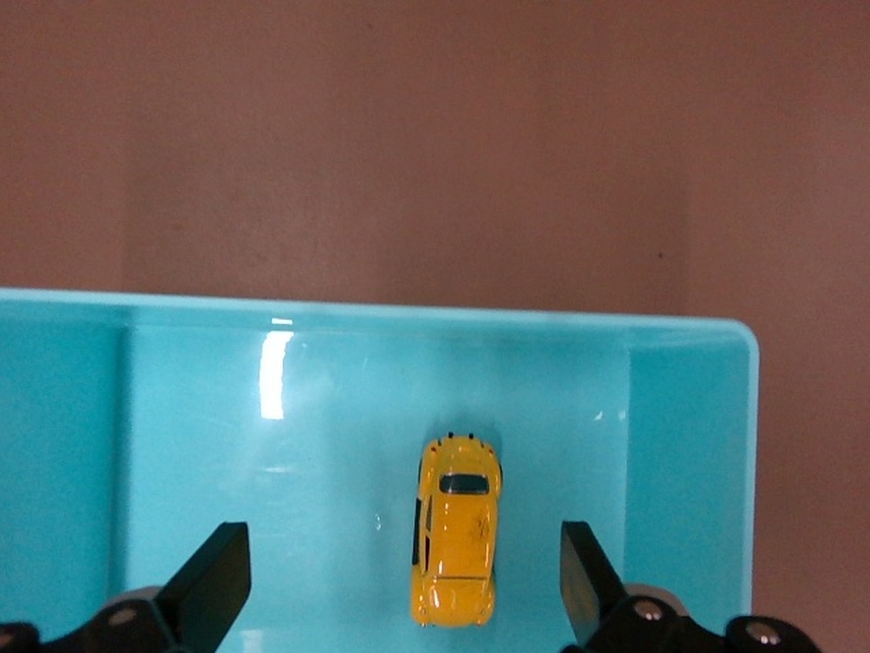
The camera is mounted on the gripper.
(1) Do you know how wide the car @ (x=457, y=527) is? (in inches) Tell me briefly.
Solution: The estimated width of the car @ (x=457, y=527) is 1.6 inches.
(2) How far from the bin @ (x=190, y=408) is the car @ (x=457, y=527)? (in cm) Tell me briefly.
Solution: The distance separating the car @ (x=457, y=527) and the bin @ (x=190, y=408) is roughly 15.4 centimeters.
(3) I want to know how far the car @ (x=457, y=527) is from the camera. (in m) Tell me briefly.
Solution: The car @ (x=457, y=527) appears at a camera distance of 0.253 meters.
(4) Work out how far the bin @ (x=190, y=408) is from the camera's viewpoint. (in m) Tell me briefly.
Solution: In camera coordinates, the bin @ (x=190, y=408) has a depth of 0.281 meters.
